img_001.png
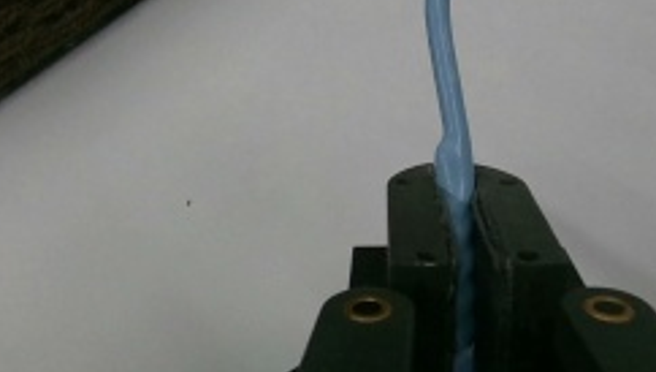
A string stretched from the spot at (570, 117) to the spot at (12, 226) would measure 21.1 cm.
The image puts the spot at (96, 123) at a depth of 26.2 cm.
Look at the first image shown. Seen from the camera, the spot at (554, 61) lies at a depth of 19.3 cm.
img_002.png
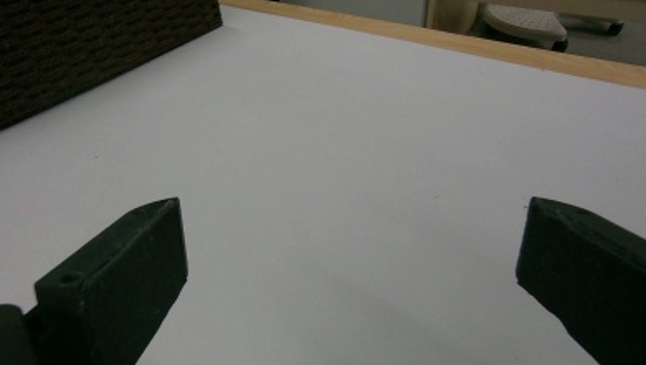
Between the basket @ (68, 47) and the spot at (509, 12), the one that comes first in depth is the basket @ (68, 47).
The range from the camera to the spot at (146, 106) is 38.0 cm.
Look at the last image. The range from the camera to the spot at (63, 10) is 36.8 cm.
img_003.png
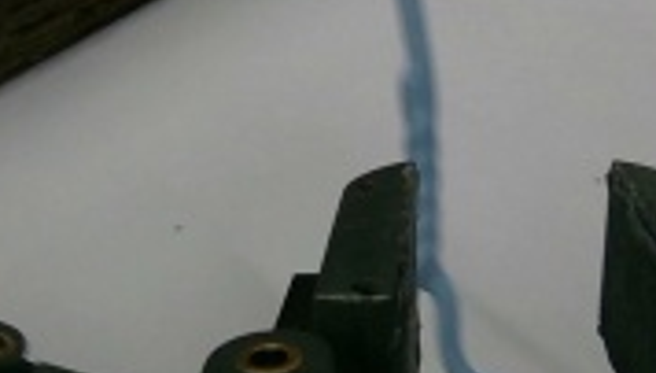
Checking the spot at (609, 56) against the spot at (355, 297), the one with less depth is the spot at (355, 297).
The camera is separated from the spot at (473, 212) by 25.5 cm.
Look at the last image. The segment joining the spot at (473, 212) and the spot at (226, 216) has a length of 8.5 cm.
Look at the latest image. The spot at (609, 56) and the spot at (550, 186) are 6.7 cm apart.
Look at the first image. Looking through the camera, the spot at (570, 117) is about 17.8 cm away.
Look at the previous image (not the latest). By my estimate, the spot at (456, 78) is 36.7 cm from the camera.
